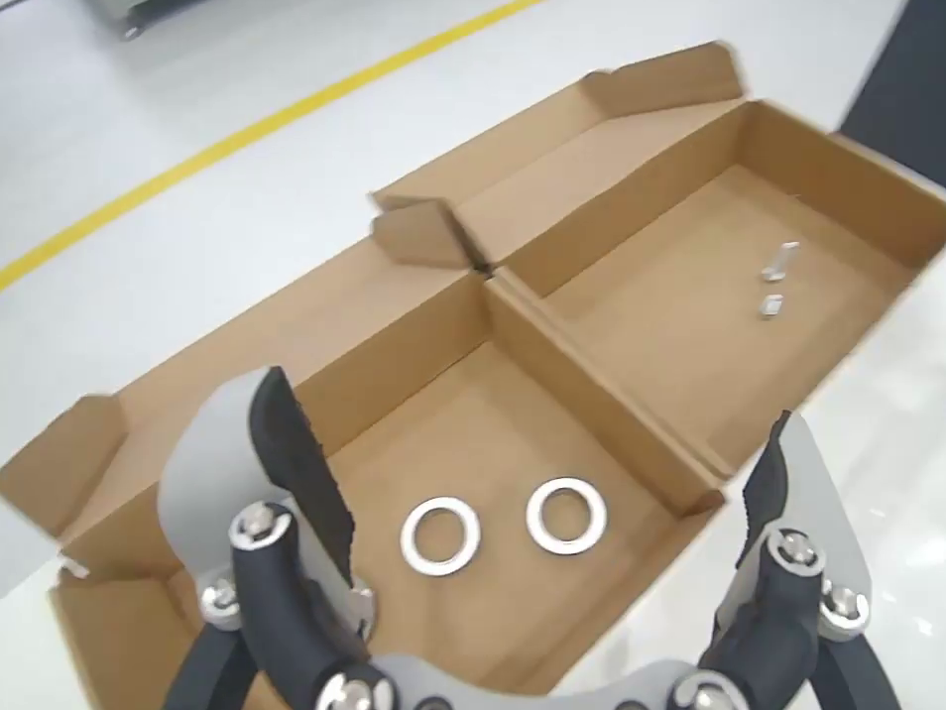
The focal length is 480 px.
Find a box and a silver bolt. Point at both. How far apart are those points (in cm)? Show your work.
Box: pixel (638, 200), depth ≈ 41.6 cm
Silver bolt: pixel (773, 274), depth ≈ 40.5 cm
Offset across the image ≈ 13.3 cm
Depth offset = 41.6 - 40.5 = 1.1 cm
Total distance = sqrt(offset across the image^2 + depth offset^2) = sqrt(13.3^2 + 1.1^2) = 13.3 cm
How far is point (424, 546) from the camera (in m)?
0.314
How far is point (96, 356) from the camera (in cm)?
120.3
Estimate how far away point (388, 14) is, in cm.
196.1
